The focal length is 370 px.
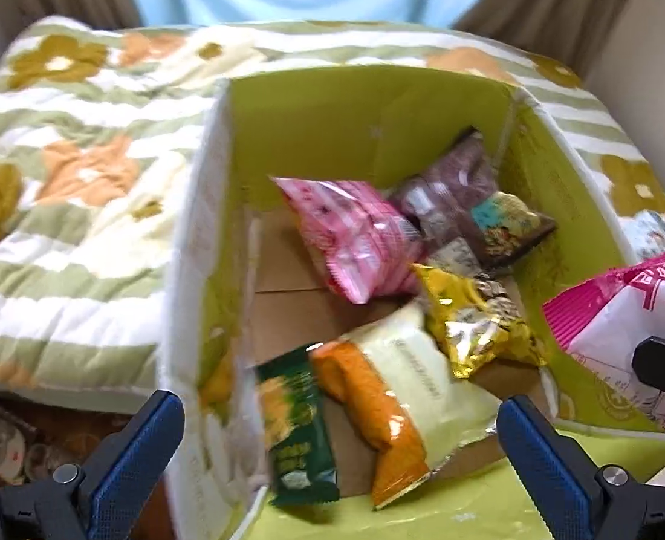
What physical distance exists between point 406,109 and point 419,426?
25.2 centimetres

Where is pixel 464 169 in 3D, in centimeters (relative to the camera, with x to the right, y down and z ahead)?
(10.1, -7.9, 26.9)

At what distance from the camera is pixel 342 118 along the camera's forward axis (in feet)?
0.968

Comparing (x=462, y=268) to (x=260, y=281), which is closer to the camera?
(x=462, y=268)

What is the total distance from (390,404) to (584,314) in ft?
0.384

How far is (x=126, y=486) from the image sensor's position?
0.218 feet

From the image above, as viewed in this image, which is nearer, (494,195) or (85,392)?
(494,195)

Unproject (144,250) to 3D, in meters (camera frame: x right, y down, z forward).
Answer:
(-0.297, -0.034, 0.538)

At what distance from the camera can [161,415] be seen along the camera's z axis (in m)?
0.090

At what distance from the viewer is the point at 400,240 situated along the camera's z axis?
0.827 feet

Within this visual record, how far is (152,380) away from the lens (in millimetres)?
457

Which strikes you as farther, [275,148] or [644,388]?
[275,148]

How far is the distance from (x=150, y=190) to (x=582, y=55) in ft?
5.168

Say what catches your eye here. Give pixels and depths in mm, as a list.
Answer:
- green cracker packet [296, 434]: 209 mm
- orange-and-white bag [402, 398]: 201 mm
- bed [57, 174]: 595 mm
- open box [378, 120]: 304 mm

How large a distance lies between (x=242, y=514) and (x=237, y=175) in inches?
9.34

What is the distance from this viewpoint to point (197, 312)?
0.170 m

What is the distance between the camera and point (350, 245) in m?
0.242

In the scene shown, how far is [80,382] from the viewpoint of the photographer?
1.439 ft
